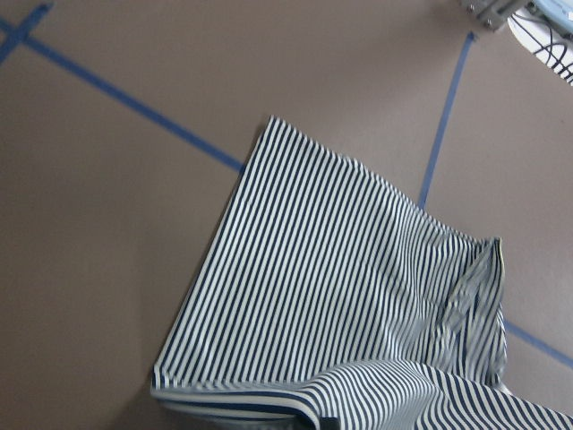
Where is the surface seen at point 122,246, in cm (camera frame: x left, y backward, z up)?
(13.0, -33.0, -2.3)

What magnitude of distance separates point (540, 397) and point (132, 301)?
438 millimetres

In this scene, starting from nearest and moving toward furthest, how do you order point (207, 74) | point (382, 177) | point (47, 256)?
1. point (47, 256)
2. point (207, 74)
3. point (382, 177)

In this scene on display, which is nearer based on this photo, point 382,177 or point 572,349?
point 382,177

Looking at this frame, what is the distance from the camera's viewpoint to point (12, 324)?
290mm

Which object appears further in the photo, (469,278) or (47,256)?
(469,278)

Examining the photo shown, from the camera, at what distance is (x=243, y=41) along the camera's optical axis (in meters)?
0.422

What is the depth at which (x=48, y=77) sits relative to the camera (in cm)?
34.1

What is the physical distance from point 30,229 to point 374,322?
0.301 metres

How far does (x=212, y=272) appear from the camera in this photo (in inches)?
13.82

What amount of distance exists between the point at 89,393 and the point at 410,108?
42.5 centimetres

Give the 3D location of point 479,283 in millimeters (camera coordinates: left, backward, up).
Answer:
(-210, -455, -72)

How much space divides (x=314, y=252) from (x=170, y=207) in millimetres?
136

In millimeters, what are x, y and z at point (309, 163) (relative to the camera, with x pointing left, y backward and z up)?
(-22, -412, 53)

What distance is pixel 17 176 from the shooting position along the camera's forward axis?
1.032 ft

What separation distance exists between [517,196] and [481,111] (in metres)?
0.117

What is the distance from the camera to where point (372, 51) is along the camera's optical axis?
48.4 centimetres

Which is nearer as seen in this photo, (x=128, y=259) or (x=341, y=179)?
(x=128, y=259)

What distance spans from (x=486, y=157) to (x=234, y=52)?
32.8cm

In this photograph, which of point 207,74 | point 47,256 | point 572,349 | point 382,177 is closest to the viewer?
point 47,256

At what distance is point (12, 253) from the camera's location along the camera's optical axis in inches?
11.85

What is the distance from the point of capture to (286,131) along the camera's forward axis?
411 mm

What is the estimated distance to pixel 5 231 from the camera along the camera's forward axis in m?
0.303
